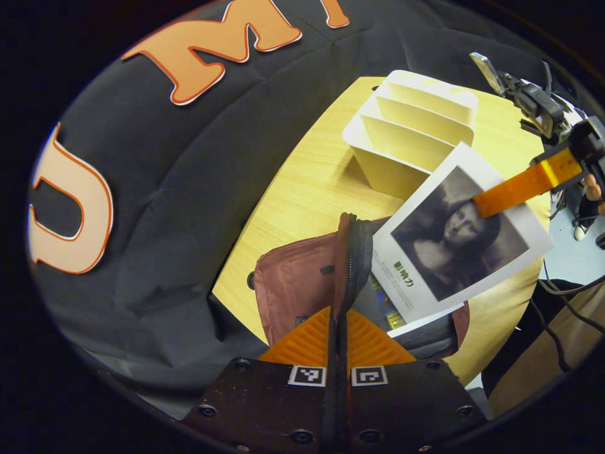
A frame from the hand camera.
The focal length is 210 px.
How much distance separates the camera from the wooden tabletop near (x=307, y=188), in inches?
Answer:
22.0 inches.
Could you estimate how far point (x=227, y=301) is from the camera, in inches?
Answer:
21.9 inches.
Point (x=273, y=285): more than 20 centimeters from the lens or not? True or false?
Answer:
True.
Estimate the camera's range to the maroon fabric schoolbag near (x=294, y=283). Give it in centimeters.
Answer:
36.3 centimeters.
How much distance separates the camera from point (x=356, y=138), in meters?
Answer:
0.354 meters.
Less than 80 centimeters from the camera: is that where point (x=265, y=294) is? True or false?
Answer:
True.
